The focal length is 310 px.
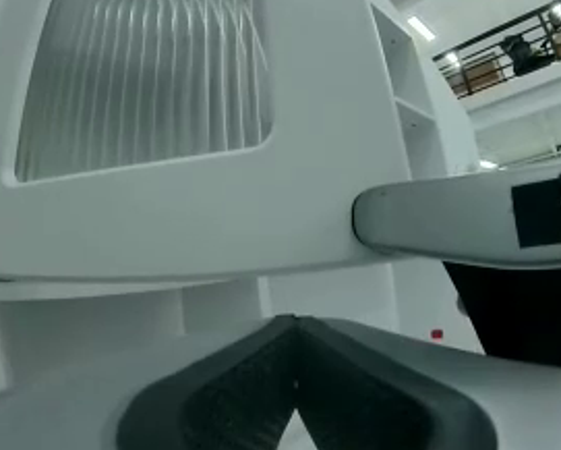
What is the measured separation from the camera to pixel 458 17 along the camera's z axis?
3.755 m

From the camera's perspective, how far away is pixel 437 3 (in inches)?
145.22

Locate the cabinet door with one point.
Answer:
(158, 54)

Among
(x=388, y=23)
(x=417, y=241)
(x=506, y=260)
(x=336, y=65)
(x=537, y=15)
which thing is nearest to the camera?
(x=506, y=260)

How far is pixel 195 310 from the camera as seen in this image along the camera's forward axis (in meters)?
0.492

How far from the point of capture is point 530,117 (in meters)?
3.120

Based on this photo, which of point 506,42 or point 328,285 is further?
point 506,42

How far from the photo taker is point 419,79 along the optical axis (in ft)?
2.788

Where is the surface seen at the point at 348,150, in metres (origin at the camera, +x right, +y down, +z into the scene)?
(0.032, -0.034, 0.139)

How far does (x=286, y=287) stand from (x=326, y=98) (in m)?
0.585

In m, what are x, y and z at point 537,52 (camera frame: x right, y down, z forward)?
(3.559, -2.212, 3.089)

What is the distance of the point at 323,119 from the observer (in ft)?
0.462

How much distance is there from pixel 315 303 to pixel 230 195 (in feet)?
2.105

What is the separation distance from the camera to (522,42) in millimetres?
3187

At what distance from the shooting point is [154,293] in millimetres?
503

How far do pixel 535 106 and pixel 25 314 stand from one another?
4668 mm

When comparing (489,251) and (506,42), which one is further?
(506,42)

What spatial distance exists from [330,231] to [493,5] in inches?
223.53
